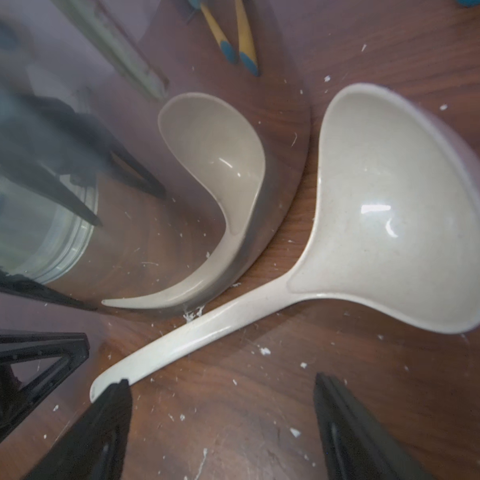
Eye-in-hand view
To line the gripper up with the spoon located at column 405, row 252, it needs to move 8cm right.
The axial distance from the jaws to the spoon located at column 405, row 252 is 3cm.
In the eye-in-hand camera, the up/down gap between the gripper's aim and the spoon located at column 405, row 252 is 4cm up.
